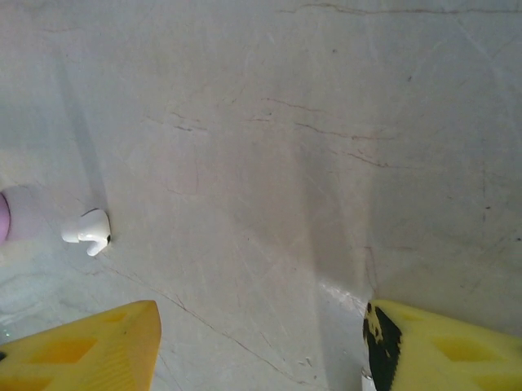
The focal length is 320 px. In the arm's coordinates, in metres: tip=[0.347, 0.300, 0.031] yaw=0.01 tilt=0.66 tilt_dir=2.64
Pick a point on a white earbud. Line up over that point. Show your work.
White earbud: pixel (88, 230)
Going straight down, the gripper lands at: (293, 292)
Error right in the image ≈ -0.111 m
Error up in the image ≈ 0.009 m
Image right, in the arm's axes = (cos(yaw), sin(yaw)) = (cos(0.01), sin(0.01)) = (1.000, 0.010)
Image up, in the arm's axes = (-sin(yaw), cos(yaw)) = (-0.010, 1.000)
Move = error right * image right + error up * image up = -0.111 * (1.000, 0.010) + 0.009 * (-0.010, 1.000) = (-0.111, 0.008) m
Goal = tip + move = (0.347, 0.300) + (-0.111, 0.008) = (0.236, 0.308) m
Distance to move = sqrt((-0.111)^2 + 0.008^2) = 0.111 m
Lined up to begin with (within 0.02 m)? 0.111 >= 0.02, so no
